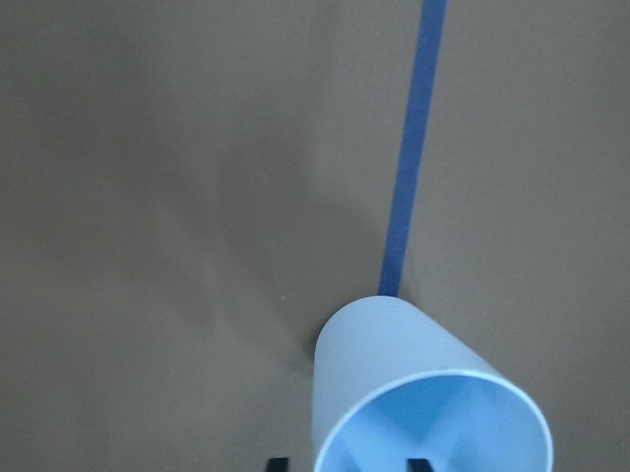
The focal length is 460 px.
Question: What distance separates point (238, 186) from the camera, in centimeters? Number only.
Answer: 19.5

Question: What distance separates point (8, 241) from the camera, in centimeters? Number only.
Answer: 18.8

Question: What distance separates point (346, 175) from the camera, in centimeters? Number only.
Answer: 19.9

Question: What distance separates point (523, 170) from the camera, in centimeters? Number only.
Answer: 21.0

